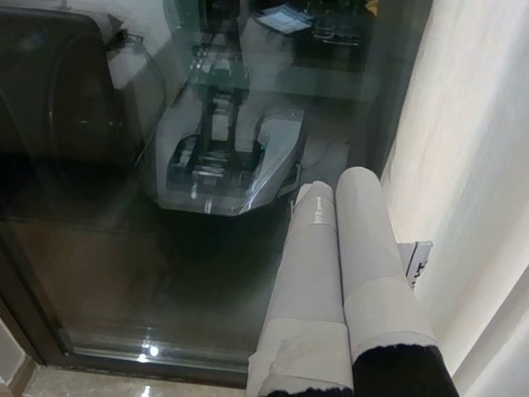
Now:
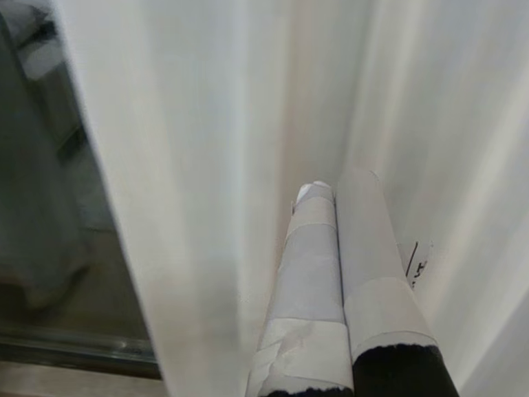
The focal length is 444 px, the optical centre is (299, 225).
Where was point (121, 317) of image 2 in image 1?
[228, 329]
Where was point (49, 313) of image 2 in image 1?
[151, 325]
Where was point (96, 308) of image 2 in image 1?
[204, 320]
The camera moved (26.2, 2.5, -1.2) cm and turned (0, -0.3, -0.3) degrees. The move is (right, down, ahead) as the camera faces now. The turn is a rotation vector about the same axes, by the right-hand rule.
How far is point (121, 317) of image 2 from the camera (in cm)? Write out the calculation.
Match in image 1: (228, 329)
Lens distortion: small
Corrected for the turn = (228, 329) rotated by (0, 0.3, 0.3) degrees = (230, 329)
Parallax in x = 230 - 121 = 109 px
Pixels from centre = 230 - 299 = -69 px
Depth = (focal length · move right - pixels from centre · move ahead) / parallax = (444 · 26.2 - (-69) · (-1.2)) / 109 = (11632.8 - 82.8) / 109 = 11550 / 109 = 106.0 cm
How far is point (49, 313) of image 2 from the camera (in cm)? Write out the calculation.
Match in image 1: (151, 325)
Lens distortion: small
Corrected for the turn = (151, 325) rotated by (0, 0.3, 0.3) degrees = (153, 324)
Parallax in x = 153 - 49 = 104 px
Pixels from centre = 153 - 299 = -146 px
Depth = (focal length · move right - pixels from centre · move ahead) / parallax = (444 · 26.2 - (-146) · (-1.2)) / 104 = (11632.8 - 175.2) / 104 = 11457.6 / 104 = 110.2 cm
